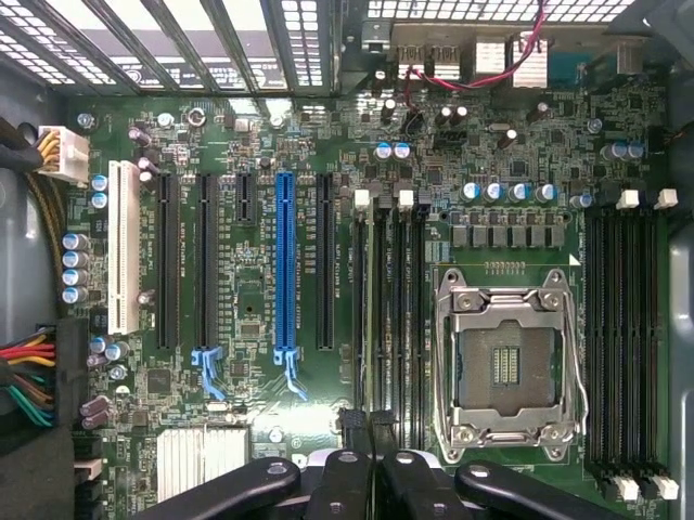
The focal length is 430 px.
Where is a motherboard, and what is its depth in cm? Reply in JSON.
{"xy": [441, 264], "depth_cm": 22.7}
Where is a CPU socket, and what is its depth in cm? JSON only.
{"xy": [504, 363], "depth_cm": 22.5}
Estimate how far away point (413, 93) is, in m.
0.228
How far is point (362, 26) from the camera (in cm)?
19.5
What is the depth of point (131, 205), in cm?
21.4
